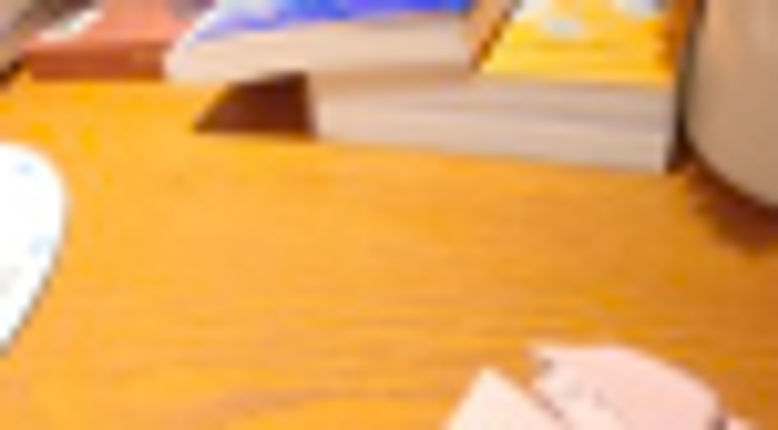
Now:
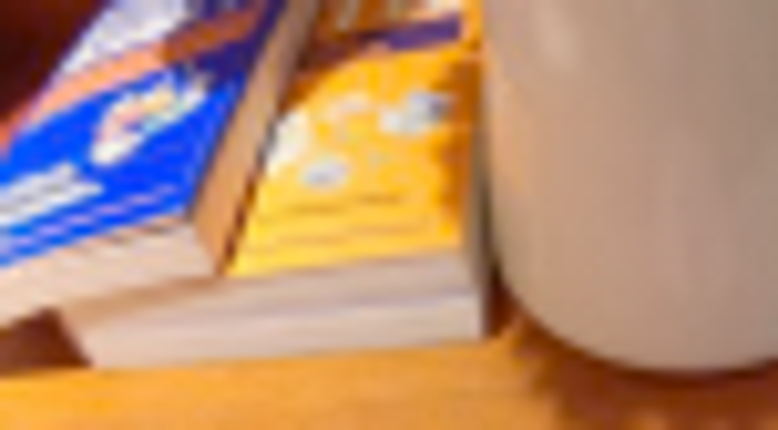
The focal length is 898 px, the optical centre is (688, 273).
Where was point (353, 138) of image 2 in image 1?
[589, 11]
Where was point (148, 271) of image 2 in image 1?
[409, 54]
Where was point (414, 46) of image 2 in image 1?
out of view
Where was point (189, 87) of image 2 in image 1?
out of view
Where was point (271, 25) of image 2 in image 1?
out of view
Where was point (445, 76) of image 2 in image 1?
out of view
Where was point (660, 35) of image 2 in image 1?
out of view
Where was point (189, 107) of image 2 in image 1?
out of view
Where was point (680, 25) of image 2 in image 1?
out of view
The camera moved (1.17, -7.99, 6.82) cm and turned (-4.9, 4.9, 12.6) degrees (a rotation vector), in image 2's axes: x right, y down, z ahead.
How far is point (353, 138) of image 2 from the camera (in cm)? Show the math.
In image 1: (589, 11)
Lens distortion: too large to triangulate
Estimated depth ~ 27.6 cm
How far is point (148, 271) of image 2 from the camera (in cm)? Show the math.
In image 1: (409, 54)
Lens distortion: too large to triangulate
Estimated depth ~ 23.2 cm
